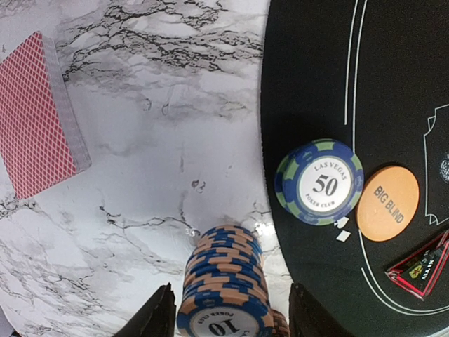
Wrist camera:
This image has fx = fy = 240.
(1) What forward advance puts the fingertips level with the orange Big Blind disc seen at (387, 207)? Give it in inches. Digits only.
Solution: 1.5
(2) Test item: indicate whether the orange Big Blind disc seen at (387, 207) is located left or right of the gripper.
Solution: right
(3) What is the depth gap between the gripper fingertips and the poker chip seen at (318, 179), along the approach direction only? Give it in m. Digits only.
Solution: 0.028
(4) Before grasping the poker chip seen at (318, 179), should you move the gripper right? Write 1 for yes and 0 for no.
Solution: 1
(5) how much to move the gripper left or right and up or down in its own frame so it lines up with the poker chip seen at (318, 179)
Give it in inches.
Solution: 1.5 right, then 1.7 up
